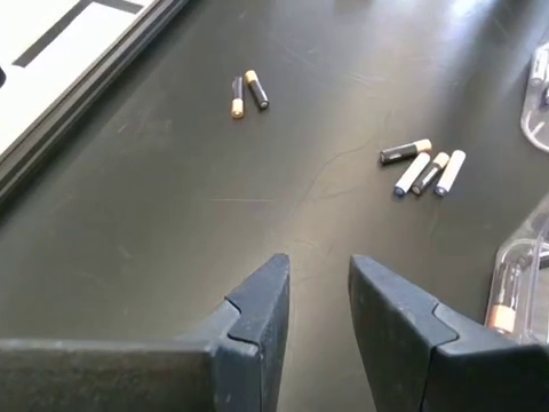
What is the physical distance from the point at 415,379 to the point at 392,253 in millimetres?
224

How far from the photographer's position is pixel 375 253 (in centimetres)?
27.8

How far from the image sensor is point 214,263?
0.28 metres

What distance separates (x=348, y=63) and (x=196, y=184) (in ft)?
0.65

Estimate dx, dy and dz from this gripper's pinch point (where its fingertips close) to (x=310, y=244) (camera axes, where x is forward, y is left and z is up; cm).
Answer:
(17.6, -1.4, -1.0)

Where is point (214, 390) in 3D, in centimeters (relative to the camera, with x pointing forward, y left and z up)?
(3.6, 0.6, -1.8)

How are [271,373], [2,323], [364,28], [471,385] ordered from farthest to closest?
[364,28]
[2,323]
[271,373]
[471,385]

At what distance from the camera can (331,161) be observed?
1.047 ft

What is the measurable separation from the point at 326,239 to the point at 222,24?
28.0cm

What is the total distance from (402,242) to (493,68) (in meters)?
0.22

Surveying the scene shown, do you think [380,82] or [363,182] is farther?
[380,82]

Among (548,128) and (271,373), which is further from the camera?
(548,128)

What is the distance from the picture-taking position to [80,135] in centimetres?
35.2

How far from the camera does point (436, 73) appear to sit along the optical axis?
361 mm

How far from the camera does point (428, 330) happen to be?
0.06 meters

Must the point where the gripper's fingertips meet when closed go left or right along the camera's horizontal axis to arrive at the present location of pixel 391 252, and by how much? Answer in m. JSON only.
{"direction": "right", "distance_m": 0.075}

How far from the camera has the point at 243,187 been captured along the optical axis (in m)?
0.31

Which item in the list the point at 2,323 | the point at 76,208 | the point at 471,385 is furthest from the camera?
the point at 76,208

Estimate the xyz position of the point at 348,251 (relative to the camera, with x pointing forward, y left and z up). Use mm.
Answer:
(280, -56, -34)

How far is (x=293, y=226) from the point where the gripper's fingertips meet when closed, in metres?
0.18

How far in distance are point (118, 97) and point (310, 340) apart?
0.29 meters

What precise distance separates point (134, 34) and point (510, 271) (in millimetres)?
406

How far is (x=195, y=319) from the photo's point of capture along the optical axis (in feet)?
0.87

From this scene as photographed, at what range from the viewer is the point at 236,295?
7.7cm

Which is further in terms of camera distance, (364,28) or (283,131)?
(364,28)

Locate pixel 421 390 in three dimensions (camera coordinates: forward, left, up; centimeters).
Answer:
(6.0, -2.5, -3.1)

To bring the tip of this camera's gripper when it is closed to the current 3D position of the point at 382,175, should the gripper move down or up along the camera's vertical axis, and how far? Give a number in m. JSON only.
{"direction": "up", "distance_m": 0.045}
